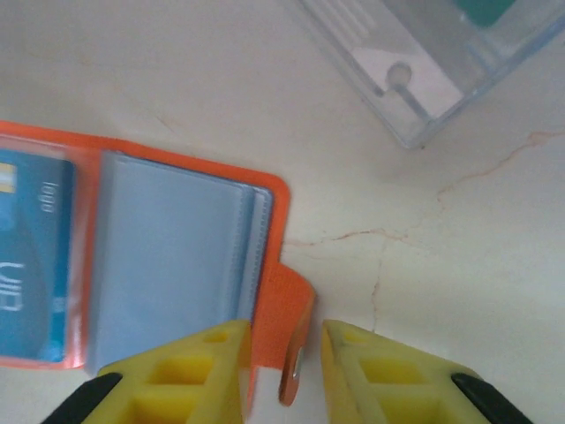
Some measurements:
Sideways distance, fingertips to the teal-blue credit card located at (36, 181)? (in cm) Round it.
left by 9 cm
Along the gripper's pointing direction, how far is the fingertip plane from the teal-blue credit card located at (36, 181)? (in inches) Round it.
approx. 2 in
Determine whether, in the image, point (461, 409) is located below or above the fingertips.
below
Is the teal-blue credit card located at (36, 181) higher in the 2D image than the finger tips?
yes
